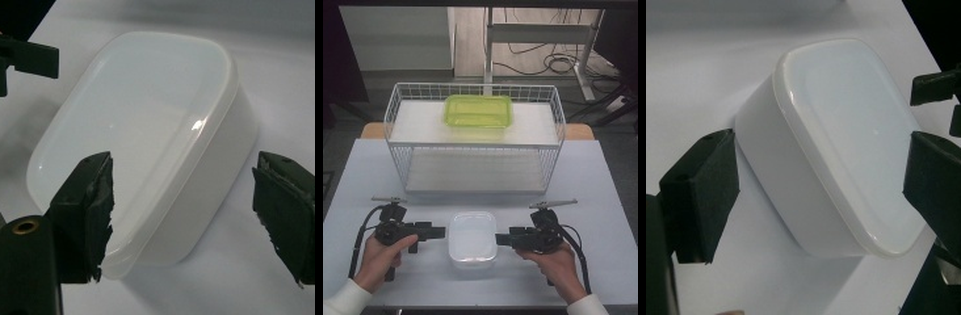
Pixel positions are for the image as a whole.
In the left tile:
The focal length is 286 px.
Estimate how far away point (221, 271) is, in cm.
15.8
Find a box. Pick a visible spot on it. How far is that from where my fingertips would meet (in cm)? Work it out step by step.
Where the fingertips would meet: at (182, 173), depth ≈ 11.2 cm
Box: at (145, 138), depth ≈ 13.8 cm
Forward = object depth - fingertip depth = 13.8 - 11.2 = 2.6 cm
Right of the fingertips ≈ -1.6 cm
Down from the fingertips ≈ -1.6 cm
Distance = √(forward² + right² + down²) = √(2.6² + (-1.6)² + (-1.6)²) = 3.4 cm
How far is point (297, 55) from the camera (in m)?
0.184
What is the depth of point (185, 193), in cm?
16.3
